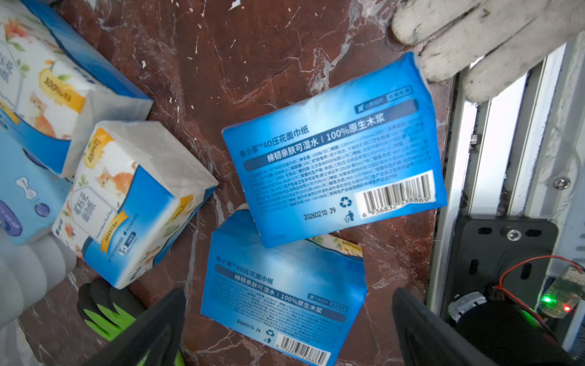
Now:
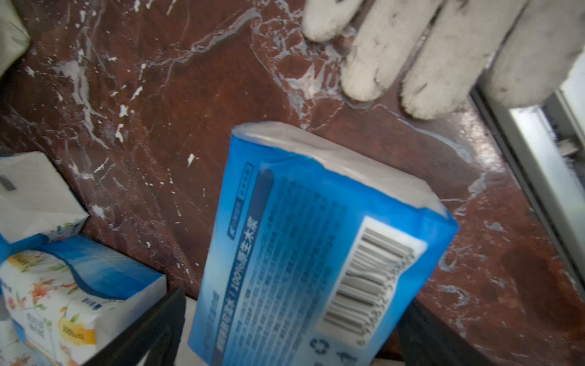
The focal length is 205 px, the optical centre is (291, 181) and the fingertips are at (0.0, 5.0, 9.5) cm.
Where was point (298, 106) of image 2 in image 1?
[352, 18]
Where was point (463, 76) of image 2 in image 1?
[458, 62]
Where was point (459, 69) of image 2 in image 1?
[458, 56]
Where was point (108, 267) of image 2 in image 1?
[92, 58]
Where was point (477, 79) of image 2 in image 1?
[463, 69]
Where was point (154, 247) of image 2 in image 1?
[149, 70]
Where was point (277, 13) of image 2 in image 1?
out of view
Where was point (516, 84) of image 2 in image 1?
[477, 84]
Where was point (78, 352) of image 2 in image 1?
[57, 112]
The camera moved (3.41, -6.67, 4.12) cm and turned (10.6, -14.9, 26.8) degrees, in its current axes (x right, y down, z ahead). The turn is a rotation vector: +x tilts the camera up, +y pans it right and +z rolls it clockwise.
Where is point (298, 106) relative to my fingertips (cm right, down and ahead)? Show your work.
Same point in image 1: (352, 18)
Lens distortion: small
Corrected for the turn = (352, 18) rotated by (-10.6, 14.9, -26.8) degrees = (331, 44)
Shift in y = 44 − 106 = -62 px
Pixels from centre = 44 − 181 = -137 px
Depth = (focal length × move down − pixels from centre × move ahead) ÷ shift = (205 × (-6.67) − (-137) × 4.12) ÷ (-62) = (-1367.35 − (-564.44)) ÷ (-62) = -802.91 ÷ (-62) = 13.0 cm
Right of the camera ≈ 0.5 cm
Down from the camera ≈ -4.4 cm
From the fingertips = (right, down, depth) − fingertips = (0.5, -4.4, 13.0) − (0.0, 5.0, 9.5) = (0.5, -9.4, 3.5) cm
Would closing now pinch that exact spot? no
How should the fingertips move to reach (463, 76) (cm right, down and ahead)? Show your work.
Same point in image 1: (458, 62)
Lens distortion: small
Corrected for the turn = (458, 62) rotated by (-10.6, 14.9, -26.8) degrees = (457, 9)
Shift in y = 9 − 76 = -67 px
Pixels from centre = 9 − 181 = -172 px
Depth = (focal length × move down − pixels from centre × move ahead) ÷ shift = (205 × (-6.67) − (-172) × 4.12) ÷ (-67) = (-1367.35 − (-708.64)) ÷ (-67) = -658.71 ÷ (-67) = 9.8 cm
Right of the camera ≈ 8.2 cm
Down from the camera ≈ -4.8 cm
From the fingertips = (right, down, depth) − fingertips = (8.2, -4.8, 9.8) − (0.0, 5.0, 9.5) = (8.2, -9.8, 0.3) cm
Would closing now pinch that exact spot? no
